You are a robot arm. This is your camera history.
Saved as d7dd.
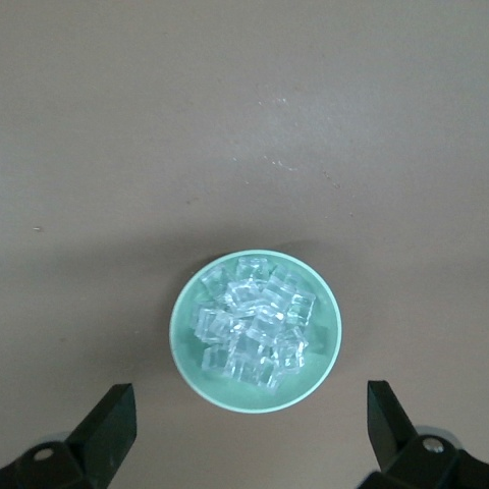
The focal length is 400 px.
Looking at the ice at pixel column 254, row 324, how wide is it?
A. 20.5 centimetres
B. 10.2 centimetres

B

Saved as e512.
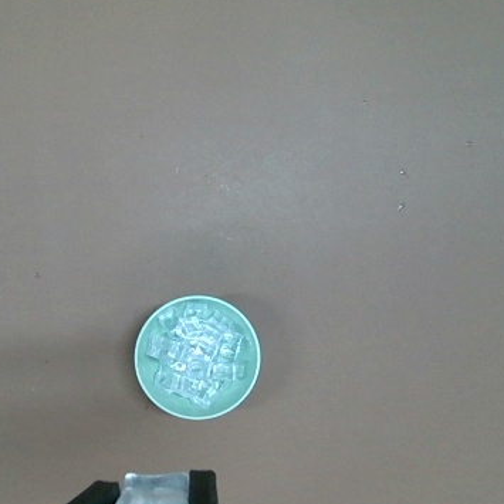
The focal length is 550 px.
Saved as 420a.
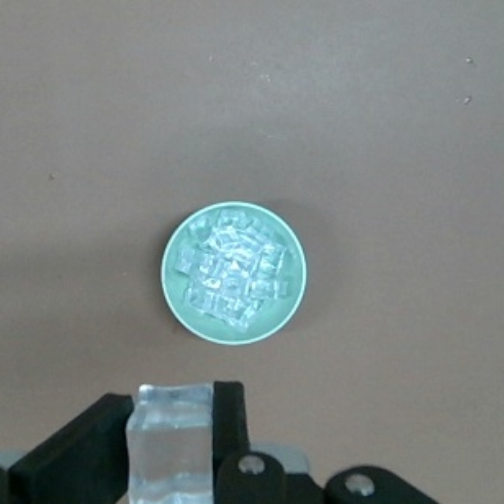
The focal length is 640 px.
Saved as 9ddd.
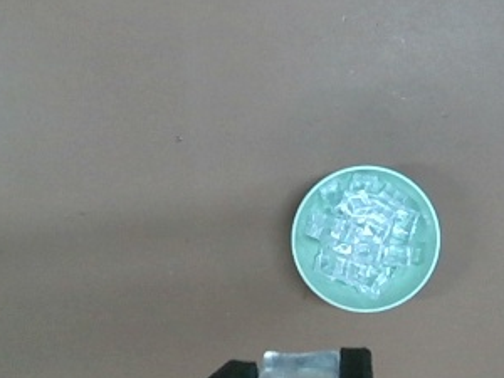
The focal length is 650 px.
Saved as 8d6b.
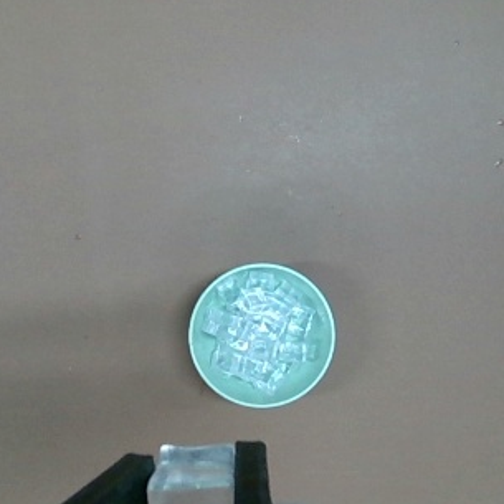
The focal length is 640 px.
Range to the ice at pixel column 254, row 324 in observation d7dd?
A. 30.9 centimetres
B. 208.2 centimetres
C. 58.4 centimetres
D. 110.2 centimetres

A

